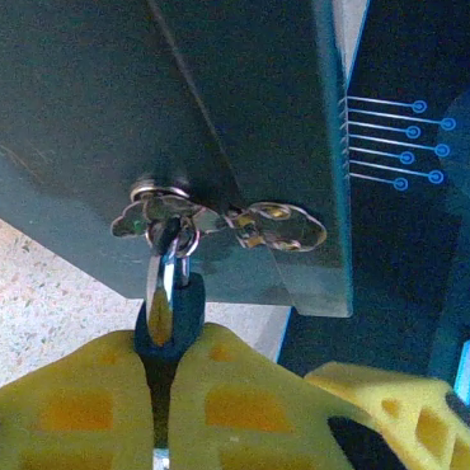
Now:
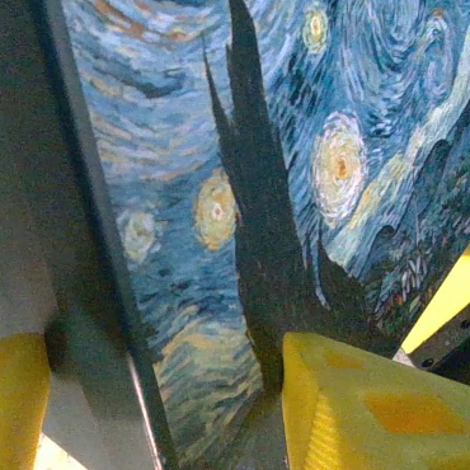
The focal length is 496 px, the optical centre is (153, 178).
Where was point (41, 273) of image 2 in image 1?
moved
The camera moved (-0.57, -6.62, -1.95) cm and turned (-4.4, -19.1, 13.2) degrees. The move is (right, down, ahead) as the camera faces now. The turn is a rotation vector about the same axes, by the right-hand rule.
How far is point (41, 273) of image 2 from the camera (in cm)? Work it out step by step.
Match in image 1: it moved, so can't triangulate
Depth by eye ≈ 7.7 cm
